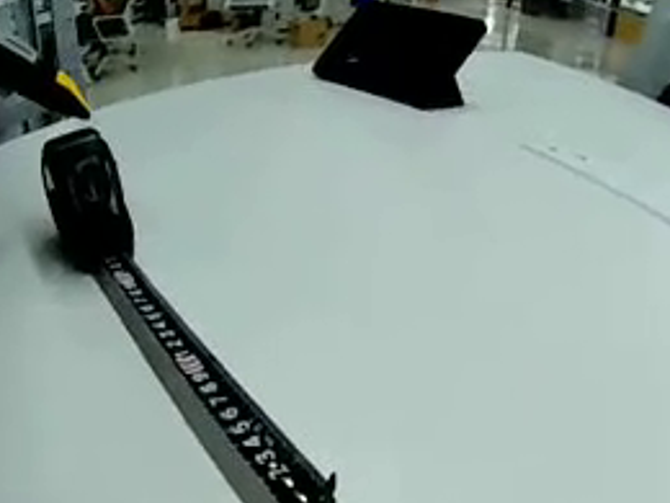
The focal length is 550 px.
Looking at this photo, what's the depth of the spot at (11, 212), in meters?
It's roughly 0.432 m from the lens.
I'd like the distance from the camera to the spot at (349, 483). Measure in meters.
Estimated at 0.211 m.
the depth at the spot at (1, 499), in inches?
Depth: 7.7 in.
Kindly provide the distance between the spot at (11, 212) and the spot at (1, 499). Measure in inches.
12.3 in
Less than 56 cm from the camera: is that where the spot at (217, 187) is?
Yes
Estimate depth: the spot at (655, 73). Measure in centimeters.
Around 107.9 cm.
